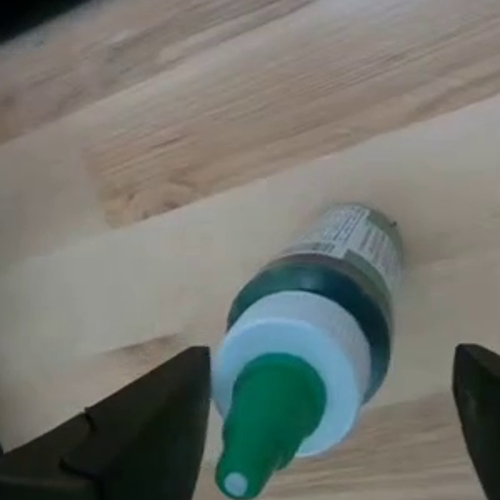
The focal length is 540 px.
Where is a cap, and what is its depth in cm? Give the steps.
Location: (277, 392)
Endpoints: (227, 418), (305, 437)
Apparent span = √((305 − 227)² + (437 − 418)²) = 80 px
Real span ≈ 1.3 cm
Distance from the camera = focal length × real span / apparent span = 540 × 1.3 / 80 = 8.8 cm
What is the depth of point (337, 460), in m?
0.216
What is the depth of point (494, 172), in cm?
16.7
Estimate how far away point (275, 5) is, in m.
0.170
